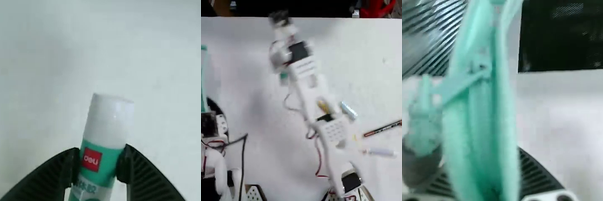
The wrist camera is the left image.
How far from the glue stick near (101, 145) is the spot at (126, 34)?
Around 12.0 cm

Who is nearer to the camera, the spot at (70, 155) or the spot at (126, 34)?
The spot at (70, 155)

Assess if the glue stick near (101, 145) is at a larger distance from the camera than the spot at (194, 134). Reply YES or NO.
NO

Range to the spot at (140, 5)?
Around 21.5 cm

